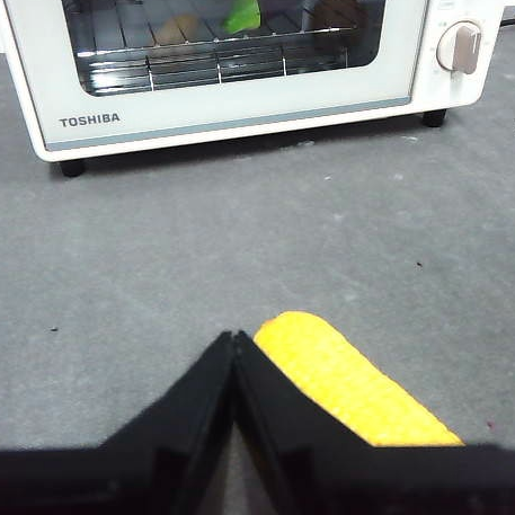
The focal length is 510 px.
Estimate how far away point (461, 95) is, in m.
0.424
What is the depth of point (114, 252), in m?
0.334
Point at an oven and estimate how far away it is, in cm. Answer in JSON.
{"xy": [127, 63], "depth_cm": 35.3}
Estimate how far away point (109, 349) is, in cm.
27.0
